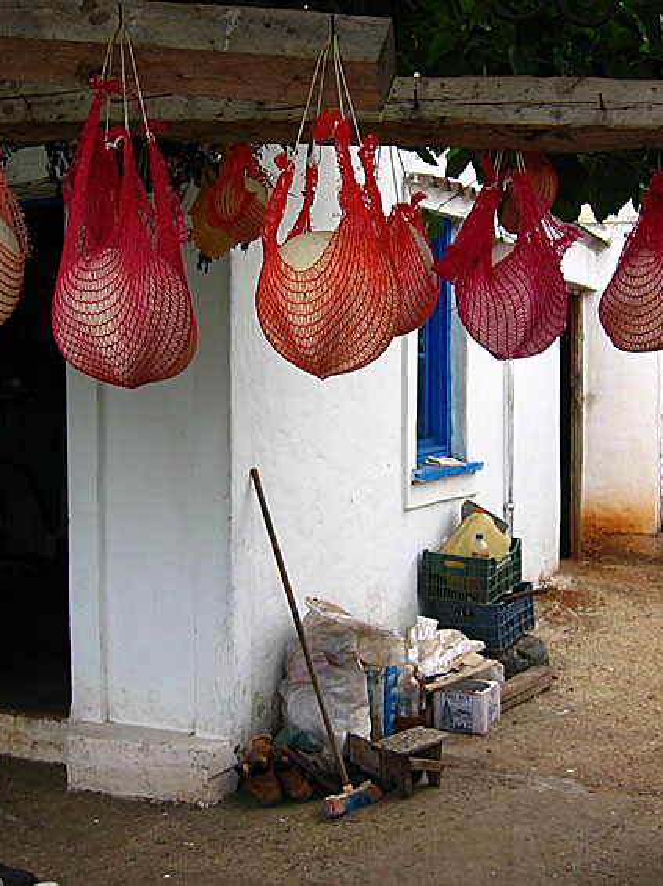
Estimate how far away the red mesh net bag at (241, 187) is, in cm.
337.7
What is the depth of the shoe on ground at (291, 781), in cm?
534.0
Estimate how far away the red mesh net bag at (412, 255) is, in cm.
269.5
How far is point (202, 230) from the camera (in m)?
3.55
